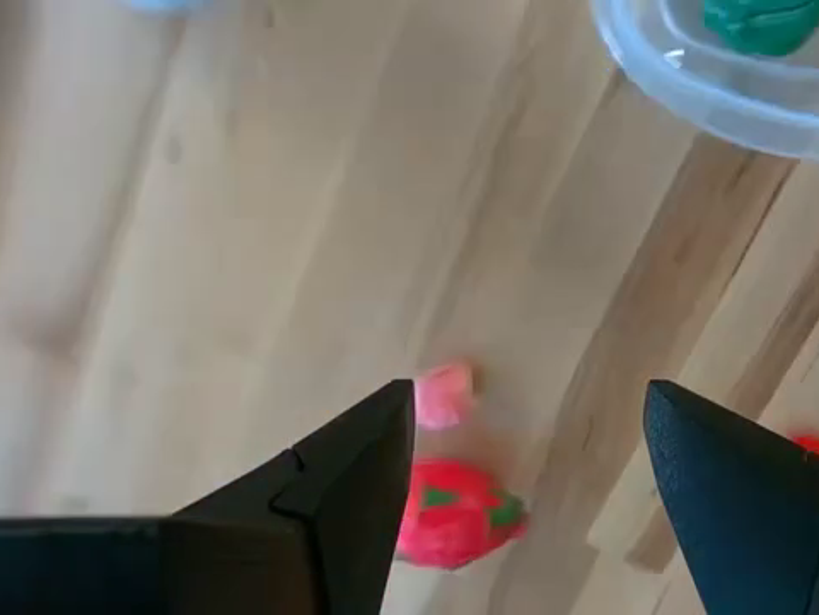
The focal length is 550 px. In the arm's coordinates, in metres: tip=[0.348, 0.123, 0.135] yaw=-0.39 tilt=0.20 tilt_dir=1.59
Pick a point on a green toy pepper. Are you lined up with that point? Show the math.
Green toy pepper: pixel (765, 26)
Where the gripper would land: (540, 306)
Gap right in the picture ≈ 0.081 m
Gap up in the picture ≈ 0.107 m
Picture right, in the arm's axes = (cos(yaw), sin(yaw)) = (cos(-0.39), sin(-0.39)) = (0.925, -0.380)
Picture up, in the arm's axes = (-sin(yaw), cos(yaw)) = (0.380, 0.925)
Move = gap right · picture right + gap up · picture up = 0.081 · (0.925, -0.380) + 0.107 · (0.380, 0.925) = (0.116, 0.068) m
Goal = tip + move = (0.348, 0.123) + (0.116, 0.068) = (0.464, 0.191) m
Length of the move = √(0.116² + 0.068²) = 0.134 m
Lined up (within 0.02 m)? 0.134 ≥ 0.02, so no
